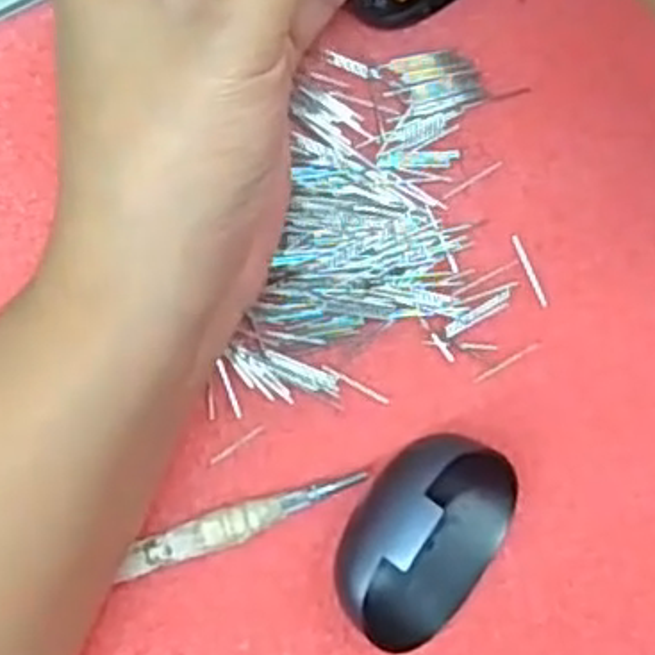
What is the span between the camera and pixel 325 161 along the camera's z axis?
325 mm

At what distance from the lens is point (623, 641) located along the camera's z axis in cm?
32.6

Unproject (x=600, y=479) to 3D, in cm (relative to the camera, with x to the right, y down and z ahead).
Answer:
(7.7, 4.2, 32.6)

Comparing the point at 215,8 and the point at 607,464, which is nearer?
the point at 215,8

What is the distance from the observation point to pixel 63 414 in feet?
0.800

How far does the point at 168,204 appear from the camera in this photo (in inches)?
9.48

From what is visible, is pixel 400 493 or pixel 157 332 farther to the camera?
pixel 400 493

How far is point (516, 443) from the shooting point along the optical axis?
0.326 meters

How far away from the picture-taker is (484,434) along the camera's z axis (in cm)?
32.5

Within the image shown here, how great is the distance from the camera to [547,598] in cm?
32.5

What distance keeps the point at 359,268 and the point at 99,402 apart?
105mm

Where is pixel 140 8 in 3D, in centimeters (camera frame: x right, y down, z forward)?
(-4.3, -7.2, 24.3)

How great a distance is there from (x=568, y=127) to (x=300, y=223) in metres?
0.086

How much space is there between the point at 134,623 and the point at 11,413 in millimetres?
98

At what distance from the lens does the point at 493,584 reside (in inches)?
12.78

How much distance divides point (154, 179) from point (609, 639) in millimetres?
186

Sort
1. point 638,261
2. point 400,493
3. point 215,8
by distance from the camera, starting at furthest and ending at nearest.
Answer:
point 638,261, point 400,493, point 215,8

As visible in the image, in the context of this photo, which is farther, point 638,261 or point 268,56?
point 638,261

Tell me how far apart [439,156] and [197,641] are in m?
0.153

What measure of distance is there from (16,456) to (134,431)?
2.7 centimetres

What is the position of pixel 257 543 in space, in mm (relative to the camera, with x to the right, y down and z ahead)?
(-20, 59, 322)

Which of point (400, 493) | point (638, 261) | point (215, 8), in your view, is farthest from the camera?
point (638, 261)

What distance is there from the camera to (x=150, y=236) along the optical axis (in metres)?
0.242
